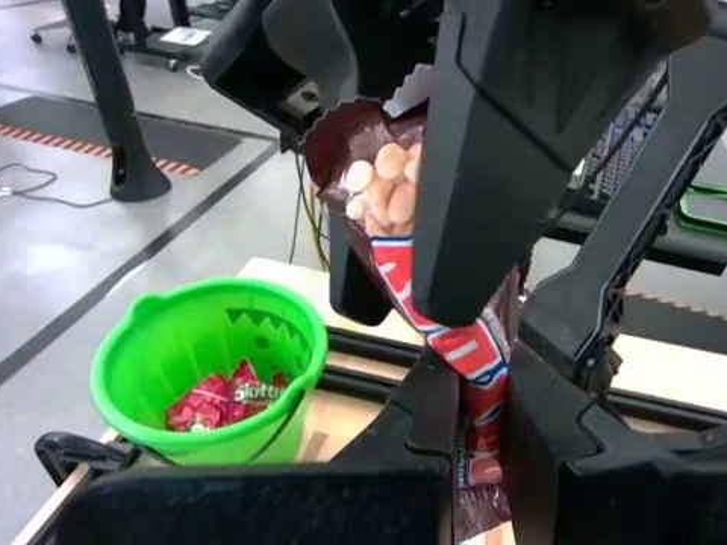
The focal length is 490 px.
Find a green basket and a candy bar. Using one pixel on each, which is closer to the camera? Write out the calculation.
Green basket: at (215, 371), depth ≈ 46.2 cm
Candy bar: at (458, 341), depth ≈ 8.9 cm
Compare the depths: 8.9 < 46.2
Closer to the camera: candy bar
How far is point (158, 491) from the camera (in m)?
0.035
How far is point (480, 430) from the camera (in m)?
0.096
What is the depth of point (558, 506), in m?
0.069
